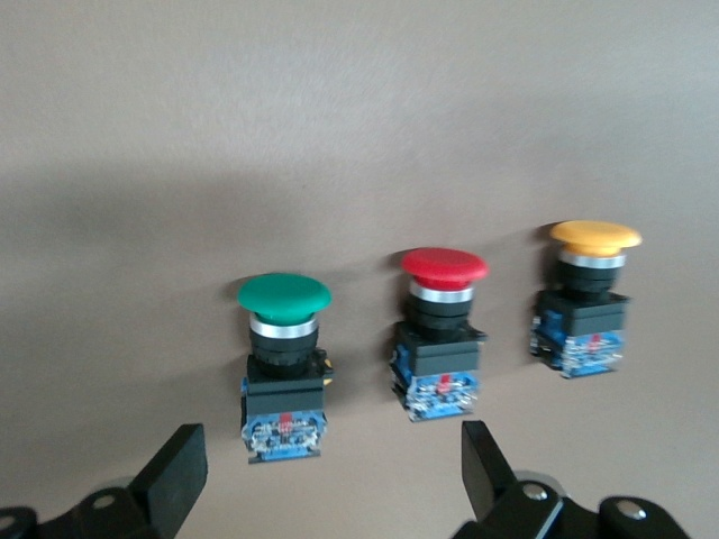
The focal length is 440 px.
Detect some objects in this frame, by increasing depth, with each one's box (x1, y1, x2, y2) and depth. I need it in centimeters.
- green push button: [238, 274, 331, 326]; 17.4 cm
- red push button: [401, 248, 489, 291]; 18.5 cm
- yellow push button: [550, 220, 641, 257]; 20.8 cm

